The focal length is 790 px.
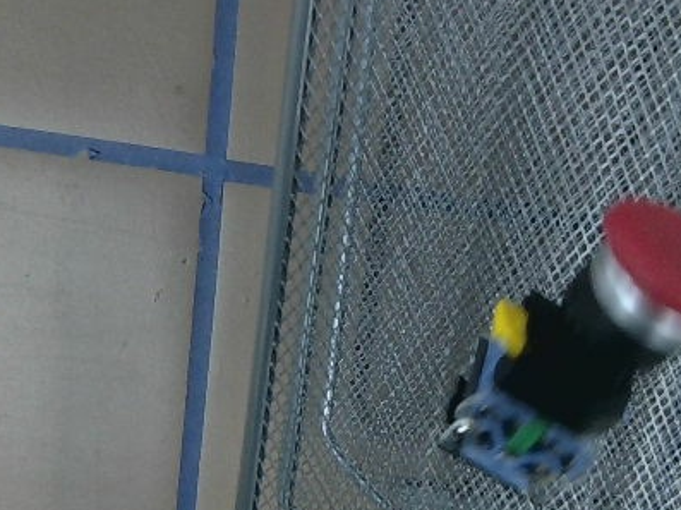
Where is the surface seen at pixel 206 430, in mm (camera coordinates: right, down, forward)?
(-67, 88, 404)

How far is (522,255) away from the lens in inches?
14.16

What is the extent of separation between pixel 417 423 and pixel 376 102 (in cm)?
15.3

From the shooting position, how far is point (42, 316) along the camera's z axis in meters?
0.404

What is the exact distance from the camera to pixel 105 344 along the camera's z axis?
0.402 m

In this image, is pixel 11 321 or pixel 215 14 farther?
pixel 11 321

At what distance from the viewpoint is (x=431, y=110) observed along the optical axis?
0.356m

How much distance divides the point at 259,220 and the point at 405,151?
0.077m

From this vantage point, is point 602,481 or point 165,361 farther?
point 165,361

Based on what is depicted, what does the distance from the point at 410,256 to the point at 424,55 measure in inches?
3.53

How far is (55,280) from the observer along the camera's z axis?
1.311 ft

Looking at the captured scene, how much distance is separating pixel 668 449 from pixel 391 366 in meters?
0.138

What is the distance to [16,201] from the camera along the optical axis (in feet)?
1.296

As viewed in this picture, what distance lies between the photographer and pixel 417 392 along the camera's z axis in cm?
37.9

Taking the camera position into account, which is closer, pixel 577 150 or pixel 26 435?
pixel 577 150

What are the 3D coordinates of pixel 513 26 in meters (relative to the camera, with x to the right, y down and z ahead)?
(0.075, -0.099, 0.345)

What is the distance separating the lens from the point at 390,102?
0.360 m

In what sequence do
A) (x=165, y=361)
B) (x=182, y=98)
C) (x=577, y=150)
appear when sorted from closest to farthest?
1. (x=577, y=150)
2. (x=182, y=98)
3. (x=165, y=361)

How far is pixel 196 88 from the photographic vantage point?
0.374m

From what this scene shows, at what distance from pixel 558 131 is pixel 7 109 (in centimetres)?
25.1

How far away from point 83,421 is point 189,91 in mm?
173

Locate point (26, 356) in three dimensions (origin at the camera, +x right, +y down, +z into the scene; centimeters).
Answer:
(-15.4, 5.1, 40.9)

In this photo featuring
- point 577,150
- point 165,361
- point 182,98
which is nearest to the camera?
point 577,150
